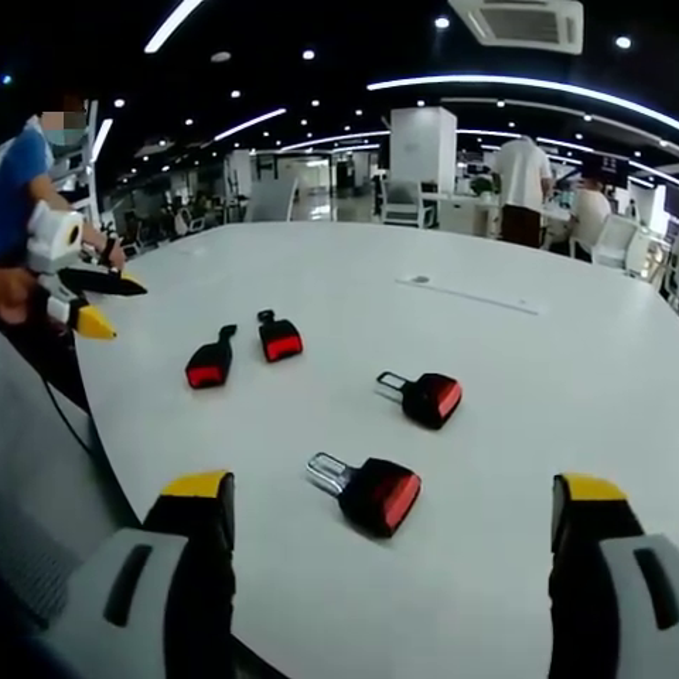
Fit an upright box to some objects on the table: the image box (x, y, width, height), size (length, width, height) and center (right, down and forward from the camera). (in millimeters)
- black red seat belt buckle: [307, 453, 115, 85], [94, 47, 29], [5, 109, 201] mm
- black red seat belt buckle: [376, 372, 87, 58], [92, 46, 28], [71, 54, 284] mm

